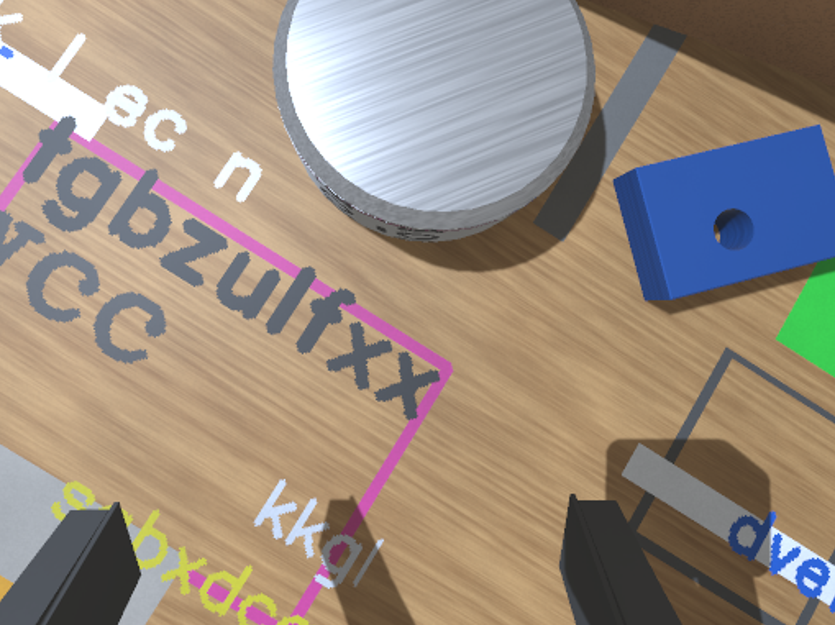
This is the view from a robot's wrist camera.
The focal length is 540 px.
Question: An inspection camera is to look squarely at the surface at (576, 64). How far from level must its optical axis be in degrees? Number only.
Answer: 90

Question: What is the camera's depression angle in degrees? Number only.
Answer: 85

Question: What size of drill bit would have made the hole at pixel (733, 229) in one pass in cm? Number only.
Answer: 1.3

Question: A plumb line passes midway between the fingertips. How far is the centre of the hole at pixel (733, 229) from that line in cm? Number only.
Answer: 12.7

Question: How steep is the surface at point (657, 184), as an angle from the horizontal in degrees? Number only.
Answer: 0

